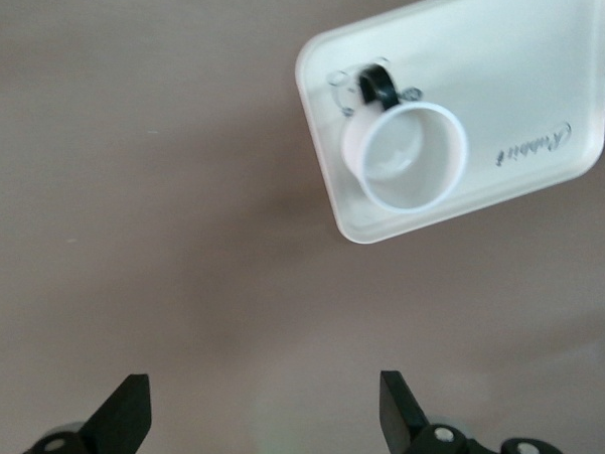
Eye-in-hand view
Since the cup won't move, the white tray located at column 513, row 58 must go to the left in the image to meet it.
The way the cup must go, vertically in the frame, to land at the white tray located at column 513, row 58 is up.
